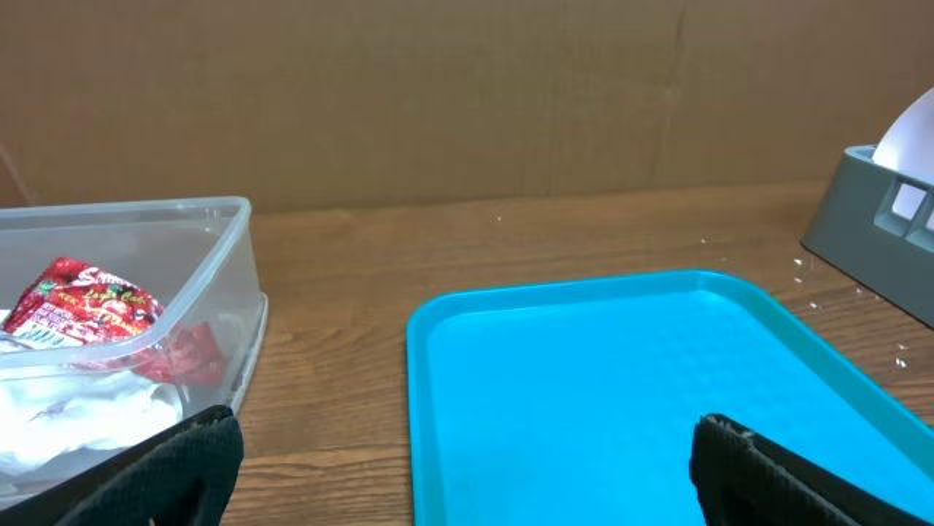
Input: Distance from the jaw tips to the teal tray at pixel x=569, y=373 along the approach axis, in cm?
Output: The fingertips would draw level with the teal tray at pixel x=569, y=373 after a forward move of 20.2 cm.
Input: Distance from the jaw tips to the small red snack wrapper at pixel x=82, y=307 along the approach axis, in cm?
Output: The fingertips would draw level with the small red snack wrapper at pixel x=82, y=307 after a forward move of 19.4 cm.
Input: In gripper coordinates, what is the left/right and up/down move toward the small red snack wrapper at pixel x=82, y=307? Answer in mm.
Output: To line the gripper up with the small red snack wrapper at pixel x=82, y=307 in its own frame, it should move 255 mm left and 89 mm down.
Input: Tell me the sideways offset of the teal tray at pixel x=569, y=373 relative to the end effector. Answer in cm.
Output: To line the gripper up with the teal tray at pixel x=569, y=373, it needs to move 7.2 cm right.
